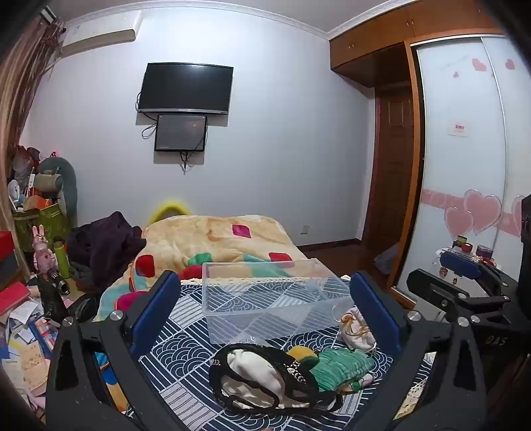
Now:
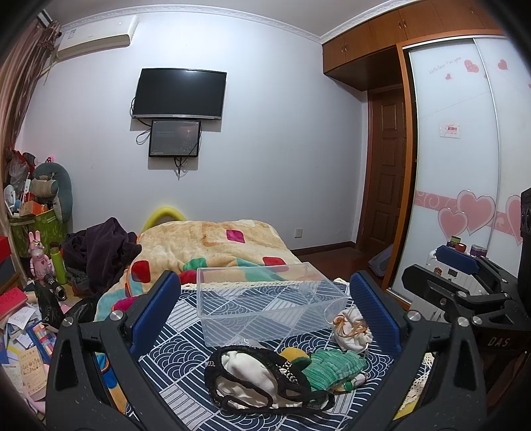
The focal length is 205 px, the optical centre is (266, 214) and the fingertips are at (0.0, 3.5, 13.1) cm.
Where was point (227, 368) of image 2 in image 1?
[233, 367]
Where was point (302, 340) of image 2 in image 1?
[308, 338]
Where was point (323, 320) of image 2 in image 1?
[330, 318]
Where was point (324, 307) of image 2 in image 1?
[331, 304]
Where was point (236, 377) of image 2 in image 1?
[242, 376]
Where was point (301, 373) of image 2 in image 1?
[309, 373]
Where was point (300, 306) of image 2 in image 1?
[307, 304]
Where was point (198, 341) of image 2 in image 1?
[203, 338]
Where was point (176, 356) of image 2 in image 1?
[179, 353]
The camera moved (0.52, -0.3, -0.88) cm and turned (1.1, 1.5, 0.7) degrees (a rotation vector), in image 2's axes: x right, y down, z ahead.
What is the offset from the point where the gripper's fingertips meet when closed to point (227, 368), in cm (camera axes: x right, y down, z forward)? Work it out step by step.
Match in image 1: (233, 367)
Lens distortion: too large to triangulate
Depth ≈ 18.3 cm
Right of the camera ≈ -4.5 cm
Down from the camera ≈ 17.8 cm
From the fingertips = (right, down, depth) - fingertips = (-4.5, 17.8, 18.3) - (0.0, 3.5, 13.1) = (-4.5, 14.3, 5.2) cm
Between the fingers? no
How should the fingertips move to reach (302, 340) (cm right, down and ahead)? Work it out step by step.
Match in image 1: (308, 338)
Lens distortion: too large to triangulate
Depth ≈ 30.6 cm
Right of the camera ≈ 6.3 cm
Down from the camera ≈ 22.2 cm
From the fingertips = (right, down, depth) - fingertips = (6.3, 22.2, 30.6) - (0.0, 3.5, 13.1) = (6.3, 18.7, 17.5) cm
Between the fingers? no
